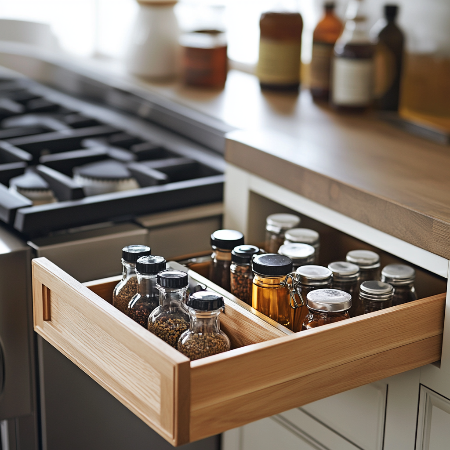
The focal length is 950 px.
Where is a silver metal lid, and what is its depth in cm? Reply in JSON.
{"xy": [329, 300], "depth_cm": 128.5}
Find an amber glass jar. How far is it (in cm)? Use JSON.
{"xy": [280, 52], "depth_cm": 223.2}
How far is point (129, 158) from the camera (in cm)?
200.6
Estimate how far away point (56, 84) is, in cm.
275.4
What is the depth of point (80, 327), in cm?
127.3
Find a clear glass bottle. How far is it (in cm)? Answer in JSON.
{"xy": [170, 307], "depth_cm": 128.2}
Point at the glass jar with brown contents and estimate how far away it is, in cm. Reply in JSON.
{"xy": [273, 287], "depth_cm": 132.1}
